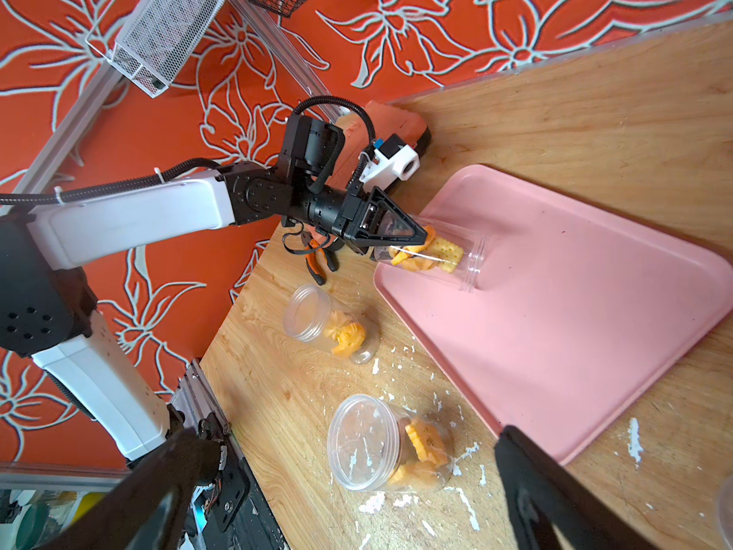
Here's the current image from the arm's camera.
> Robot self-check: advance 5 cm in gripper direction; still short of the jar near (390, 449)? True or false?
true
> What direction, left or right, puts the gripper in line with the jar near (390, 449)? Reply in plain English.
With respect to the fingers, the jar near (390, 449) is located on the right.
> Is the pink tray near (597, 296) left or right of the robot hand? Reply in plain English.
To reach the pink tray near (597, 296), the hand has to go right.
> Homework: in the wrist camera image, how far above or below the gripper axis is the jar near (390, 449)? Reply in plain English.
Viewed through the wrist-mounted camera, the jar near (390, 449) is displaced vertically from the gripper's boresight by 13.0 cm down.
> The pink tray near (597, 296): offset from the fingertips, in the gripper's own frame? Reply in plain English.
The hand-frame displacement from the fingertips to the pink tray near (597, 296) is 22.9 cm right, 6.2 cm down and 18.3 cm forward.
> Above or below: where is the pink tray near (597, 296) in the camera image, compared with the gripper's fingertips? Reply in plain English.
The pink tray near (597, 296) appears above the gripper's fingertips in the camera image.
